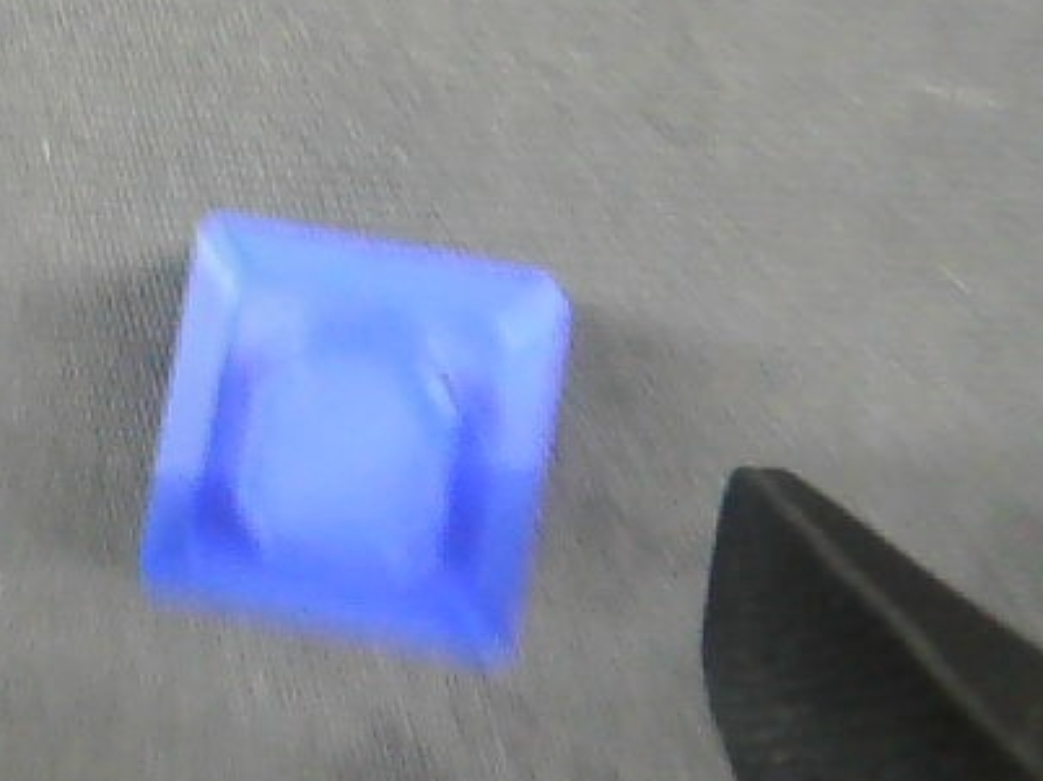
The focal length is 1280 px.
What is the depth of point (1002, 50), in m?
0.225
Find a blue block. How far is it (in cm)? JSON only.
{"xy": [359, 421], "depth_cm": 14.0}
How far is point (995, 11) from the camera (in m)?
0.226
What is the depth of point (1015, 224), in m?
0.224
